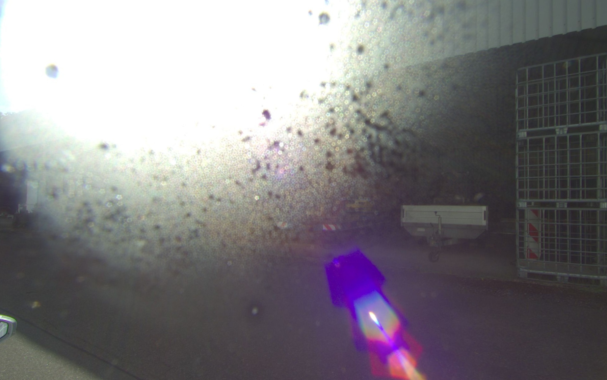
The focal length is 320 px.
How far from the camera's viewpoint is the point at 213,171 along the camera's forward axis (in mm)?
29631

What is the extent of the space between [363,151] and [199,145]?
1108 centimetres

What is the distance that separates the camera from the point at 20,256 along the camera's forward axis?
796 cm

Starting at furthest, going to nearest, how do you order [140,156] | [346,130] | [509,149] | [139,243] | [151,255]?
1. [140,156]
2. [509,149]
3. [346,130]
4. [139,243]
5. [151,255]

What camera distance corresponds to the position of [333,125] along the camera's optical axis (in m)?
16.1

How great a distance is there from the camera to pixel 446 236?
24.6 feet

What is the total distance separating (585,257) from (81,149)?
29.9m

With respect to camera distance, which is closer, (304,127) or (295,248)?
(295,248)

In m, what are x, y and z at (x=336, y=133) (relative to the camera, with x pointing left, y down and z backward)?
(-1.77, -2.90, -17.55)

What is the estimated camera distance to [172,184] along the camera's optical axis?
71.9 feet

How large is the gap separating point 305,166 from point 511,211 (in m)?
11.0

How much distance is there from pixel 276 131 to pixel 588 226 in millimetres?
14082

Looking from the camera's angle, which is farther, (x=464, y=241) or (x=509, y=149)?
(x=509, y=149)

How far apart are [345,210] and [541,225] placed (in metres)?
4.42

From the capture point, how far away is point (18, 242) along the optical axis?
34.1ft

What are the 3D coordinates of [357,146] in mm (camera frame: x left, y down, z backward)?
(-3311, -2559, -19943)

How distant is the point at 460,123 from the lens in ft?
48.7

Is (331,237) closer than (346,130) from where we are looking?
Yes

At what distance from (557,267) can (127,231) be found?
1401cm

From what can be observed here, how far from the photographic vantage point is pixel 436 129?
15846 mm

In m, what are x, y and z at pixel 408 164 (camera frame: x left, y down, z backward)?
(-6.67, -1.54, -20.53)

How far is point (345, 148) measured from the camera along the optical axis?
2046cm

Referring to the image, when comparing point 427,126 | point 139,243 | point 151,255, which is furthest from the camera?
point 427,126
